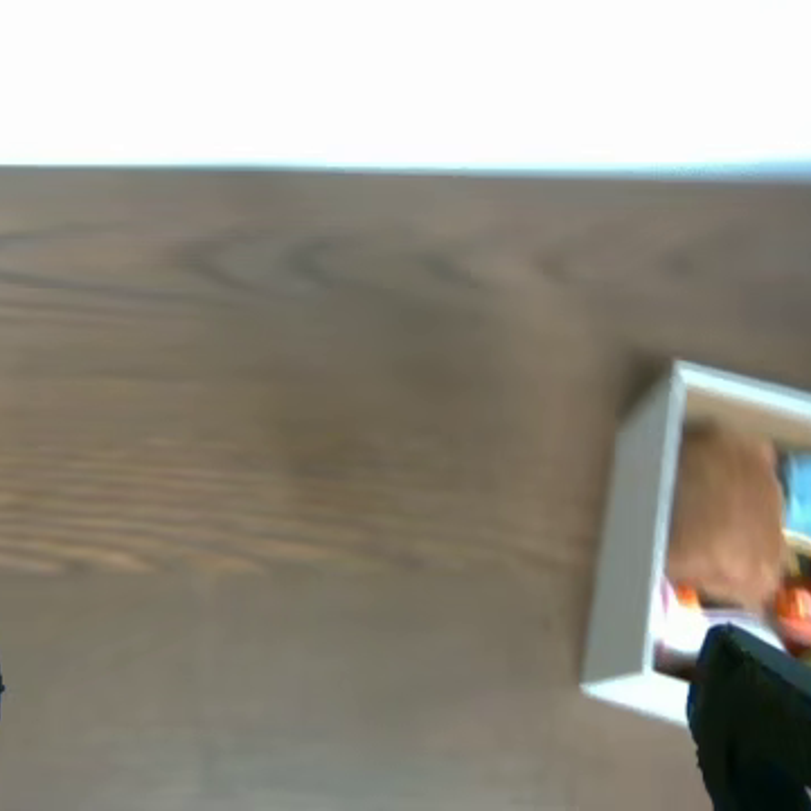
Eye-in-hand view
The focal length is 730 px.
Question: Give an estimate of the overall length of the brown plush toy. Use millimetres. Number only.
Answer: 102

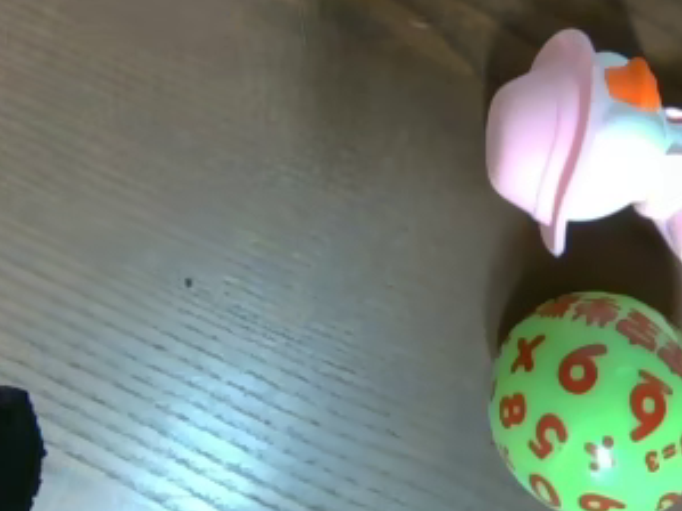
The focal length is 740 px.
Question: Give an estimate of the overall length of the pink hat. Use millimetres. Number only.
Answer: 56

